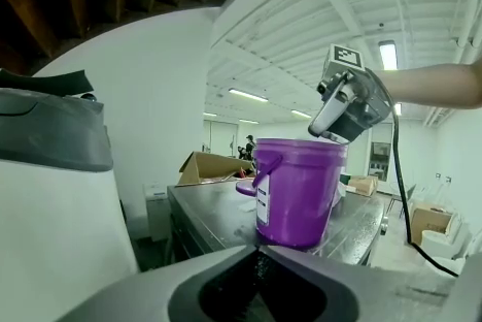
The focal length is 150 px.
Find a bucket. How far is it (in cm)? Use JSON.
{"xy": [296, 183], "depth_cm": 21.4}
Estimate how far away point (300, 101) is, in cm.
435.7
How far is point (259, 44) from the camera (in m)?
2.05
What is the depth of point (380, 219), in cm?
32.5
